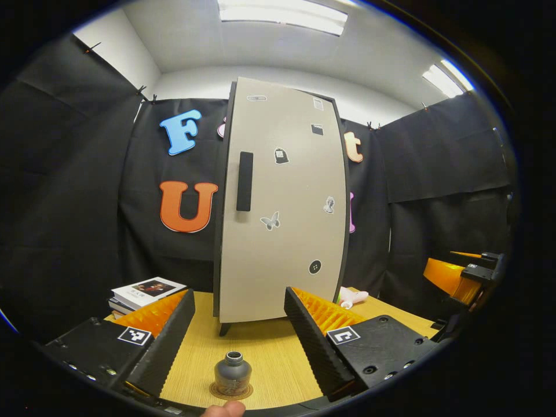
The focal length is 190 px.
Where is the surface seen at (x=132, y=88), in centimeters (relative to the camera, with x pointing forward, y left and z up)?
(62.7, 83.8, 87.1)

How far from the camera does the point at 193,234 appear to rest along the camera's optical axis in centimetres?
81.2

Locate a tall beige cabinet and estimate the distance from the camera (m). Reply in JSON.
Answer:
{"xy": [281, 202], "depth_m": 0.441}

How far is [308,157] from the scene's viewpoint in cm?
48.5

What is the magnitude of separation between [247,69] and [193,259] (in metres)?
1.57

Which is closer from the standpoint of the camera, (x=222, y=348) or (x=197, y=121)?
(x=222, y=348)

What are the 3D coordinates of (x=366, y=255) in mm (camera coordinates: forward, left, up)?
(1133, -617, -351)

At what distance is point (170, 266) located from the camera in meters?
0.77

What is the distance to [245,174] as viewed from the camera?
0.40m

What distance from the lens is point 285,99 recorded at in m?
0.48

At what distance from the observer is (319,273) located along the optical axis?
48.4 centimetres

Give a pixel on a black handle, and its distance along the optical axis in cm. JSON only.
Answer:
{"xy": [244, 181], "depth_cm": 39.8}

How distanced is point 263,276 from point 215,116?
41.04 inches

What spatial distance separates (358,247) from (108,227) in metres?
1.45

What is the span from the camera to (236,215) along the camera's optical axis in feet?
1.29

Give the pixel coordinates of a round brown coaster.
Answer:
(248,393)

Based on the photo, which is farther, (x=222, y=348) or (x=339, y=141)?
(x=339, y=141)

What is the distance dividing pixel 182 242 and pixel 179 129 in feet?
2.42

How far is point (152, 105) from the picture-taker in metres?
0.82

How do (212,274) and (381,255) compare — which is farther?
(381,255)
